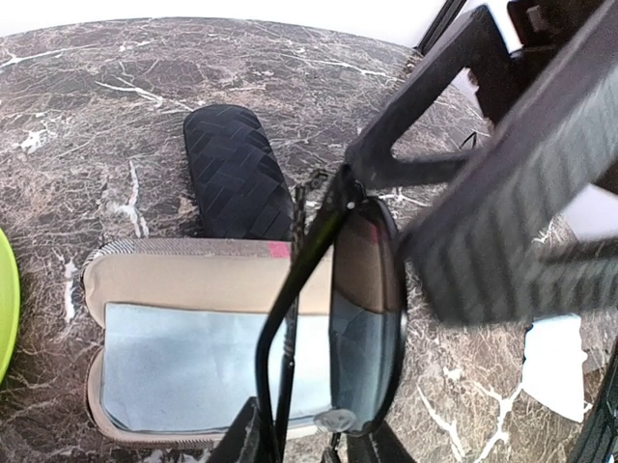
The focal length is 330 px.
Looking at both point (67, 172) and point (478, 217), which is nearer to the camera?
point (478, 217)

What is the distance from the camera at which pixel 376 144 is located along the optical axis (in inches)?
4.00

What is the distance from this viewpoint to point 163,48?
327 mm

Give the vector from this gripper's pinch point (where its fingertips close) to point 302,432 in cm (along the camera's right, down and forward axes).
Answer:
(-0.2, 4.2, 4.8)

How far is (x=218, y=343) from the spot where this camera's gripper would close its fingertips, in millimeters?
84

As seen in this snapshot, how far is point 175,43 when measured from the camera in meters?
0.340

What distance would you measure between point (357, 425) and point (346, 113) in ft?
1.132

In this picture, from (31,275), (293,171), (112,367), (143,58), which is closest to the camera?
(112,367)

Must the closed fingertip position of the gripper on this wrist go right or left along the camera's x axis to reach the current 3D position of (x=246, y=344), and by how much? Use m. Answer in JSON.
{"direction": "left", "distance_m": 0.031}

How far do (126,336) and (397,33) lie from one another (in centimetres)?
75.3

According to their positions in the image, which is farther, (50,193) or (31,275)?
(50,193)

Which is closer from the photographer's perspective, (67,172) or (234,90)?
(67,172)

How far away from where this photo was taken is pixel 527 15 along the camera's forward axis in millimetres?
77

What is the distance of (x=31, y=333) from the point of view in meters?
0.139

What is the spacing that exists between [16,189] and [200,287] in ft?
0.562

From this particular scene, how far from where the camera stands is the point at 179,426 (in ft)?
0.423

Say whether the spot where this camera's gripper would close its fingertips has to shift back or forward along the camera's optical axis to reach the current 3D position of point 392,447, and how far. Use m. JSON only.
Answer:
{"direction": "back", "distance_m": 0.032}

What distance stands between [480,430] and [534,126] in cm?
25.8

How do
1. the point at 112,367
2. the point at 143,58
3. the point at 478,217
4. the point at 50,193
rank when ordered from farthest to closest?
the point at 143,58 > the point at 50,193 > the point at 112,367 > the point at 478,217

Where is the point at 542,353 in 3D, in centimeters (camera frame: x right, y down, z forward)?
(24.5, 12.3, 26.0)

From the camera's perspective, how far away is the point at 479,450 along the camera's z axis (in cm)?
18.7

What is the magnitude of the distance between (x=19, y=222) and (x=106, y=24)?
31.9 centimetres

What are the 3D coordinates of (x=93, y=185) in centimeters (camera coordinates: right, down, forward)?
(-14.9, -3.4, 20.4)

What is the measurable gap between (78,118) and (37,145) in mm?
46

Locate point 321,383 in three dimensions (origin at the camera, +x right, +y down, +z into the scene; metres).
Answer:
(0.011, 0.084, 0.172)

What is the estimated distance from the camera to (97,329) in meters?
0.158

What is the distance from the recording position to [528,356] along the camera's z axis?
0.253 m
